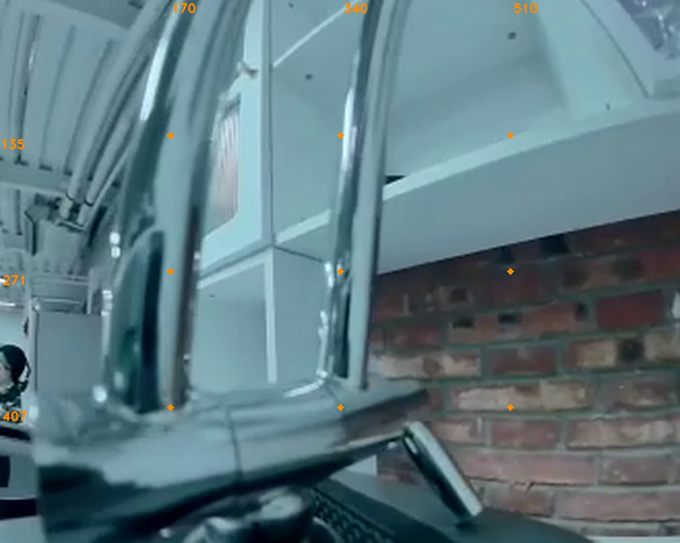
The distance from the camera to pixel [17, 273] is 244.4 cm.
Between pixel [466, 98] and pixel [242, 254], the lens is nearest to pixel [242, 254].
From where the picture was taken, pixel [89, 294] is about 243.8 cm away.
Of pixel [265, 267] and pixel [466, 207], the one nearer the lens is pixel [466, 207].
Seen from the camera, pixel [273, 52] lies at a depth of 50.0 cm.
